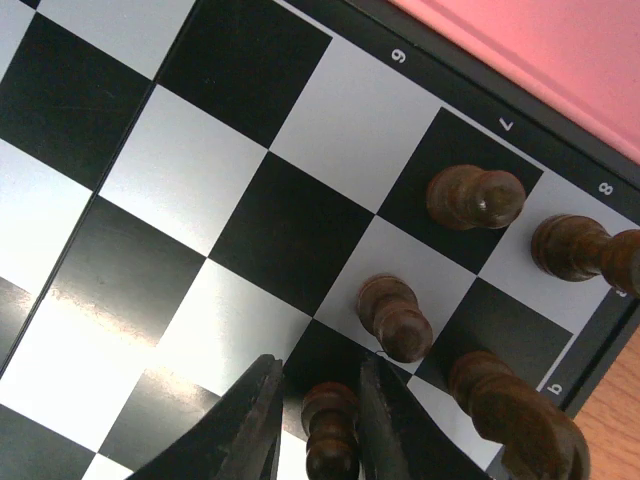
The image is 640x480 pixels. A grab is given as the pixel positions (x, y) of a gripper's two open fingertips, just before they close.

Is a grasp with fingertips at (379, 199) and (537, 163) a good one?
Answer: Yes

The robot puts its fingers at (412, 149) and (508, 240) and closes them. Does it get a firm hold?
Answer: Yes

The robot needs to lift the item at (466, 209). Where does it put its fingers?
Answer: [[394, 196], [527, 194]]

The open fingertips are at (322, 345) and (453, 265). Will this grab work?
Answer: Yes

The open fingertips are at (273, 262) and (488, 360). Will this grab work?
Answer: No

